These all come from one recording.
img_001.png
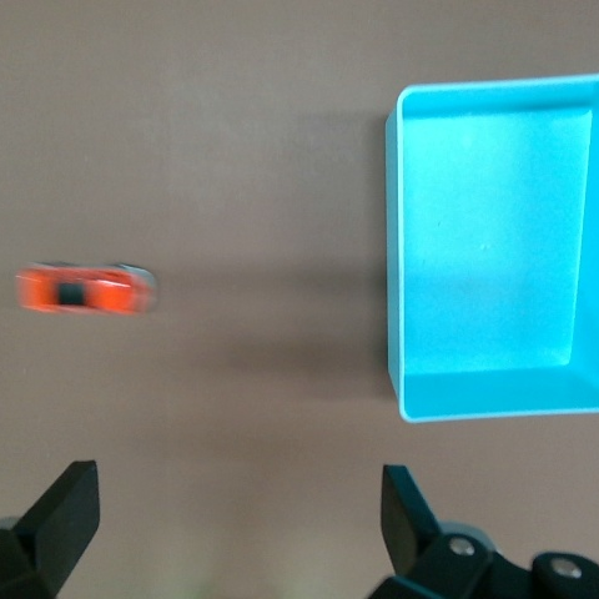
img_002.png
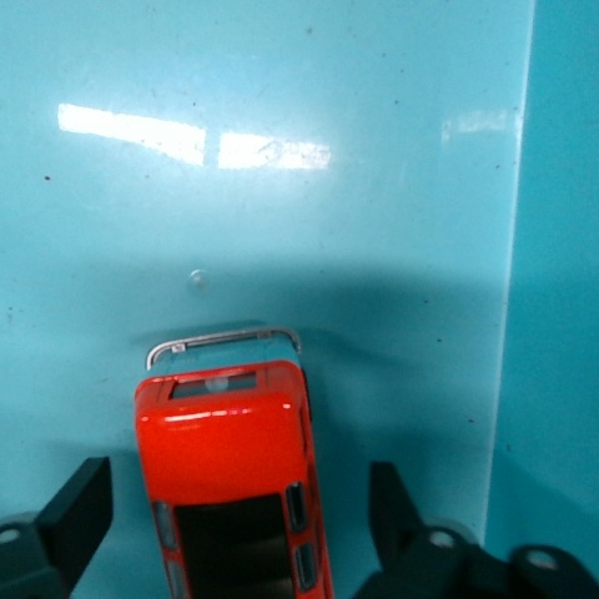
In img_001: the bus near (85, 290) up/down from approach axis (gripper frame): 2.8 cm up
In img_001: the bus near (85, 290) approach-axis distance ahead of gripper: 38.8 cm
